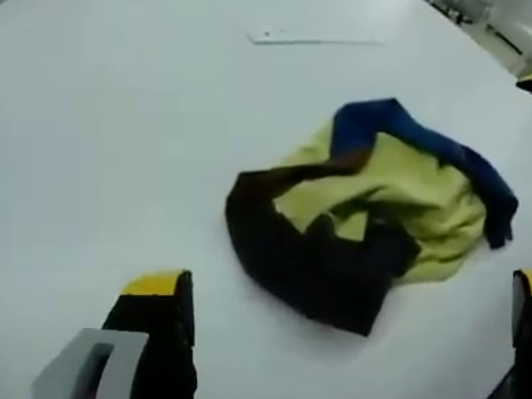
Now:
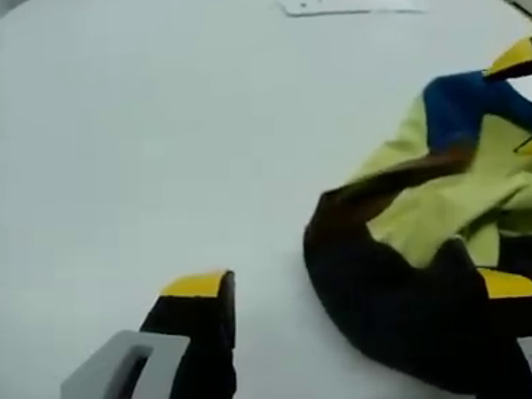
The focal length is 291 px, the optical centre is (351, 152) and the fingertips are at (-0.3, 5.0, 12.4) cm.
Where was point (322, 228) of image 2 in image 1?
[238, 197]
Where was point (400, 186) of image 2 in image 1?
[300, 177]
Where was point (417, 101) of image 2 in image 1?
[330, 119]
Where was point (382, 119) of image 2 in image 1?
[303, 131]
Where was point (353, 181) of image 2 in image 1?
[267, 169]
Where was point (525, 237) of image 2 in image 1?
[389, 225]
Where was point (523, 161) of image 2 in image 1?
[400, 169]
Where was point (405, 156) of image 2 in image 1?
[311, 158]
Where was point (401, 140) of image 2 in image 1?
[311, 146]
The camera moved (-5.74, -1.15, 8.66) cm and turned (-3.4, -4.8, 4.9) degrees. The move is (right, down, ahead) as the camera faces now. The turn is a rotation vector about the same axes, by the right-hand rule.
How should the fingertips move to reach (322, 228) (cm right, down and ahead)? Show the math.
Match in image 1: (238, 197)
Lens distortion: too large to triangulate
Estimated depth: about 15.5 cm
Right of the camera: about -1.6 cm
Down from the camera: about 4.2 cm
From the fingertips = (right, down, depth) - fingertips = (-1.6, 4.2, 15.5) - (-0.3, 5.0, 12.4) = (-1.3, -0.8, 3.1) cm
Between the fingers? no
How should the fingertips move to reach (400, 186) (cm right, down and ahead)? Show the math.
Match in image 1: (300, 177)
Lens distortion: small
Corrected for the turn = (300, 177) rotated by (3.4, 4.8, -4.9) degrees = (326, 163)
Parallax in x = 326 - 400 = -74 px
Pixels from centre = 326 - 351 = -25 px
Depth = (focal length * move right - pixels from centre * move ahead) / parallax = (291 * (-5.74) - (-25) * 8.66) / (-74) = (-1670.34 - (-216.5)) / (-74) = -1453.84 / (-74) = 19.6 cm
Right of the camera = (x - centre x) * depth / focal length = (400 - 351) * 19.6 / 291 = 3.3 cm
Down from the camera = (y - centre y) * depth / focal length = (186 - 152) * 19.6 / 291 = 2.3 cm
From the fingertips = (right, down, depth) - fingertips = (3.3, 2.3, 19.6) - (-0.3, 5.0, 12.4) = (3.6, -2.7, 7.2) cm
Between the fingers? no
